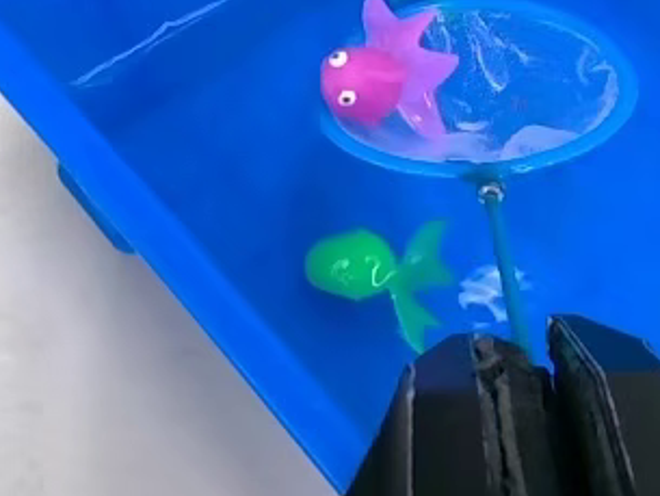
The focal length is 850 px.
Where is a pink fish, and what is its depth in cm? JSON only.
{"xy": [384, 76], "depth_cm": 20.0}
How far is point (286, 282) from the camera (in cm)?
22.3
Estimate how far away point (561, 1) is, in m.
0.257
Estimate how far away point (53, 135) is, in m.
0.185
